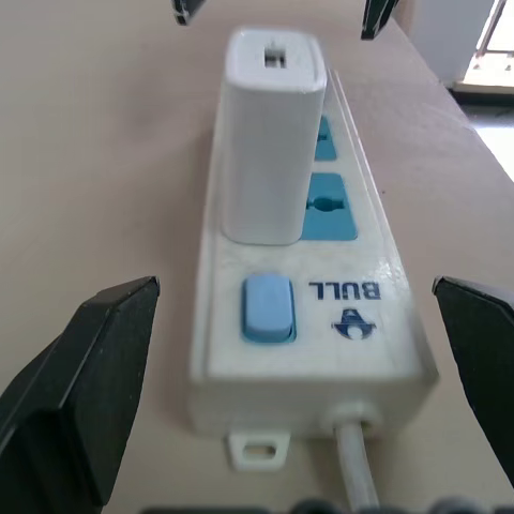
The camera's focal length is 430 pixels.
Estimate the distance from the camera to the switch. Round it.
10 centimetres
